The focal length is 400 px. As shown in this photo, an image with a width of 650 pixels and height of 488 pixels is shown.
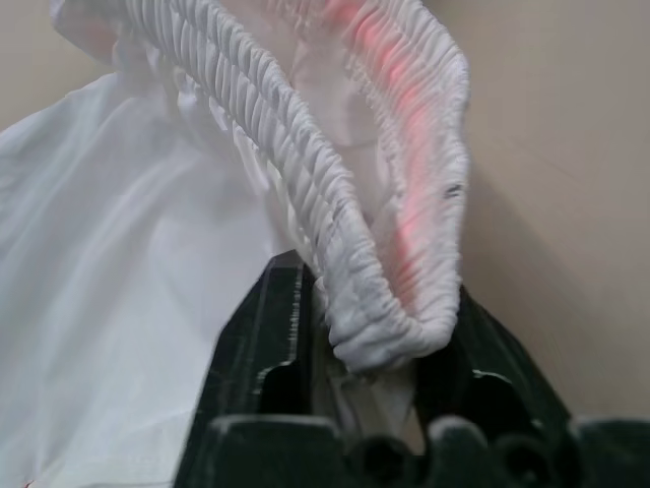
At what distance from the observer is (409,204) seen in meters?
0.070

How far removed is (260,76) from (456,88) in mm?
37

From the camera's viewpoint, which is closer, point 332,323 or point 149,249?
point 332,323

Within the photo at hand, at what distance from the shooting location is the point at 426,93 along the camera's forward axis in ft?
0.255

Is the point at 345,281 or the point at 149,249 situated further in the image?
the point at 149,249

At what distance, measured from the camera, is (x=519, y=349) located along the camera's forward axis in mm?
61

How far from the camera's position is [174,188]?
185 mm

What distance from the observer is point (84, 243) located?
7.35 inches

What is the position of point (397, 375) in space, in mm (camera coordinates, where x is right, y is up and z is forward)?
(12, -21, 63)

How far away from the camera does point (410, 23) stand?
0.082 m

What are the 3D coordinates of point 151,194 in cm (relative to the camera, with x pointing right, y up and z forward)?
(-7.9, 2.3, 18.7)

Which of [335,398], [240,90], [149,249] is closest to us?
[335,398]

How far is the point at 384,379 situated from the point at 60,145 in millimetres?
233

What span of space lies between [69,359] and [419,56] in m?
0.180

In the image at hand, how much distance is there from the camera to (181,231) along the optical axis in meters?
0.175

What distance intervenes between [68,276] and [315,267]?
0.516 ft

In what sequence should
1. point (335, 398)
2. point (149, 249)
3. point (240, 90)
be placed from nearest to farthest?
point (335, 398)
point (240, 90)
point (149, 249)

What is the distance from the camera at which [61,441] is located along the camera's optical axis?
0.157 meters

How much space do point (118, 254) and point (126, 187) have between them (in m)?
0.037

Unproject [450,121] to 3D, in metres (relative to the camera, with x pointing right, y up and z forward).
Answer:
(0.022, 0.021, 0.068)

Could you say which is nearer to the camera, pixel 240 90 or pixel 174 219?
pixel 240 90

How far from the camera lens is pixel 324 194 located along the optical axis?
0.221 ft
